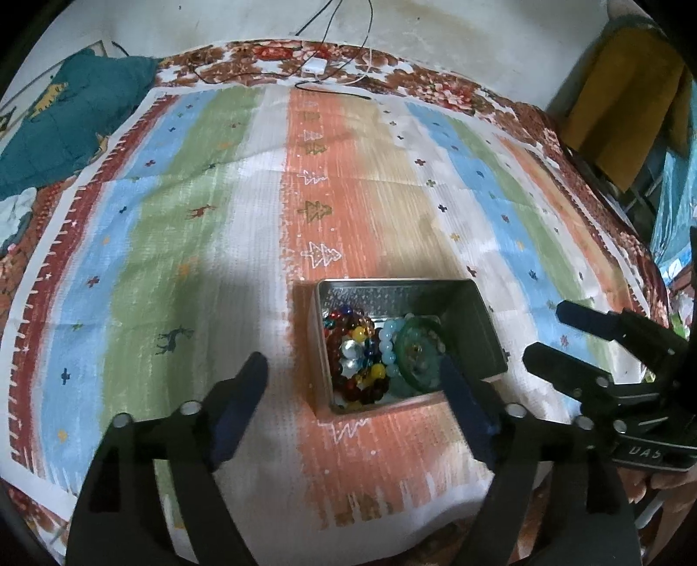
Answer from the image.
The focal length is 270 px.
- What is the distance between the camera and the surface at 363,358?
- 8.8 inches
- What's the depth of the surface at 566,159 in this frame?
- 31.5 inches
- Depth to the metal tin, please.
- 8.5 inches
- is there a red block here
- no
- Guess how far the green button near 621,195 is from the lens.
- no green button visible
- Locate a striped cloth and estimate the distance from the camera (inches).
- 209,227, 10.3 inches
